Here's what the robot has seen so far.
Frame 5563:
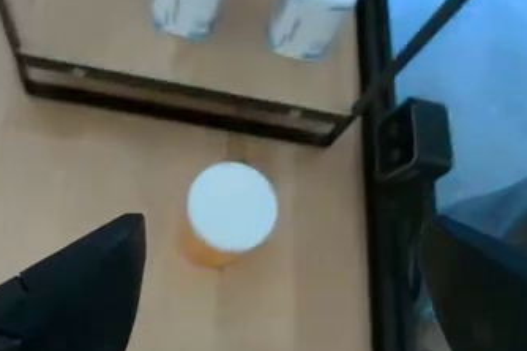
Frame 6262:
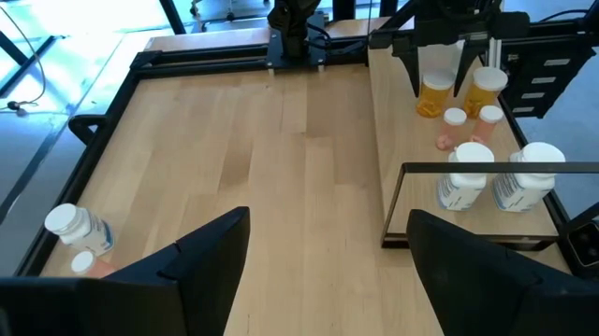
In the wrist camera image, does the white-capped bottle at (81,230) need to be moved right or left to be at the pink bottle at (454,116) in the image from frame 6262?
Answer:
right
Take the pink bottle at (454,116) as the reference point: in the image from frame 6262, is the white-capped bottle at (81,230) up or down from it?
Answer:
down
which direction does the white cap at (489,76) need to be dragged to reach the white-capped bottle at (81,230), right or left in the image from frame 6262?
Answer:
left
